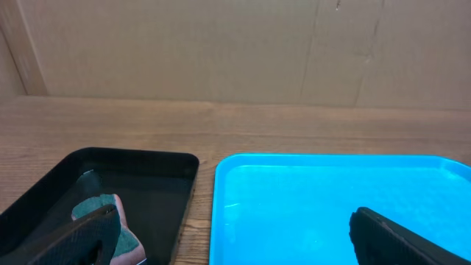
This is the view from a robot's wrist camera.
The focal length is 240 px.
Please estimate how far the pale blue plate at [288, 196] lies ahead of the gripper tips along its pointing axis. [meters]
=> Estimated 0.190 m.
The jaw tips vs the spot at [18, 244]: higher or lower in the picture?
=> The jaw tips are higher in the picture.
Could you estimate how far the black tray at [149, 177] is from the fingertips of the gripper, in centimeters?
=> 29.0 cm away.
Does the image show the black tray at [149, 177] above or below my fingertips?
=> In the image, the black tray at [149, 177] is above the fingertips.
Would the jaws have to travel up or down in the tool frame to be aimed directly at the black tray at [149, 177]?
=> For pointing at the black tray at [149, 177], the required vertical shift in the end effector's frame is down.
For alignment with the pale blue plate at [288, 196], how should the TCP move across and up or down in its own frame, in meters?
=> Shift 0.074 m to the right and 0.154 m down.
